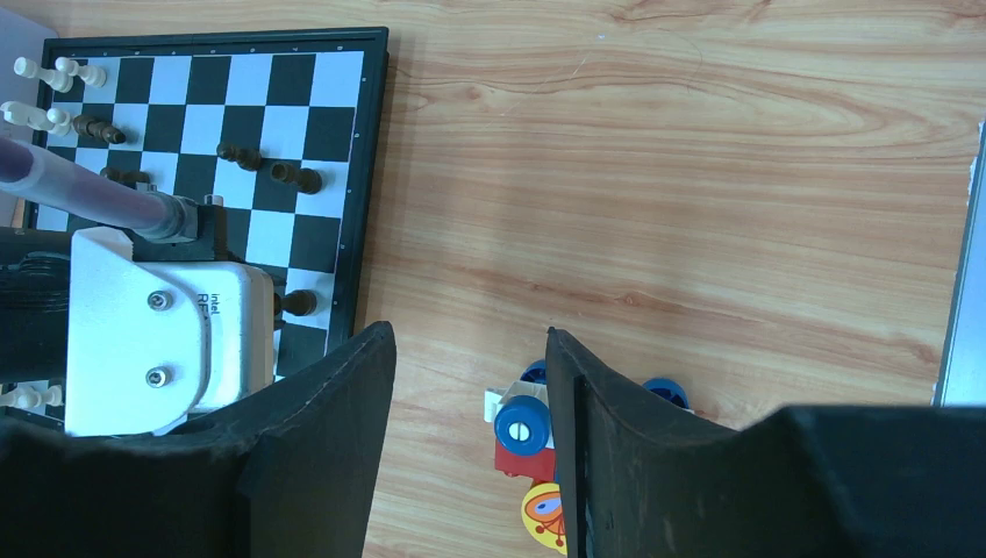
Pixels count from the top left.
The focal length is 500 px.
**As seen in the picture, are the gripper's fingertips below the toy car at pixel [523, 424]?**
No.

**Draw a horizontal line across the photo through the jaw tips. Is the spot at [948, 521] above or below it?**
Below.

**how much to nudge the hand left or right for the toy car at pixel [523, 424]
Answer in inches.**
Right by 0.9 inches.

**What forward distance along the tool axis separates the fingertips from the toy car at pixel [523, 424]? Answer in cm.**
About 1.4 centimetres.

